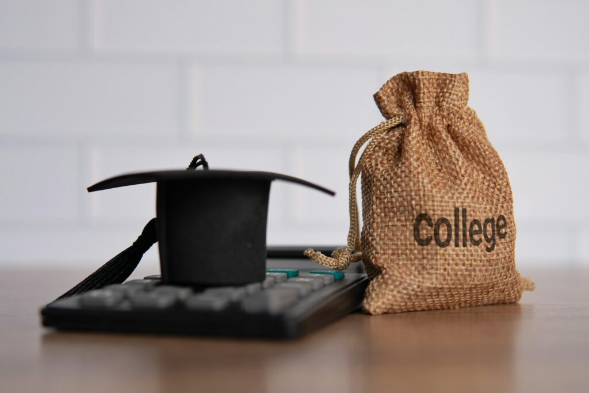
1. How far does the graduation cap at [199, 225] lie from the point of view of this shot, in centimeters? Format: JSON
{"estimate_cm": 39.6}
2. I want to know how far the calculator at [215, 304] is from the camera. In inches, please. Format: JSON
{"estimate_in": 13.7}
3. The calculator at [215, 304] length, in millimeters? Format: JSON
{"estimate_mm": 130}
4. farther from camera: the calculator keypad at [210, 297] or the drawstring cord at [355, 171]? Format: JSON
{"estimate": "drawstring cord"}
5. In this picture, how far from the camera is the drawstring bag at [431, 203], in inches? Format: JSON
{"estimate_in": 17.1}
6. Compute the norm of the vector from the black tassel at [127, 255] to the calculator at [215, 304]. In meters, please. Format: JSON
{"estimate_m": 0.118}
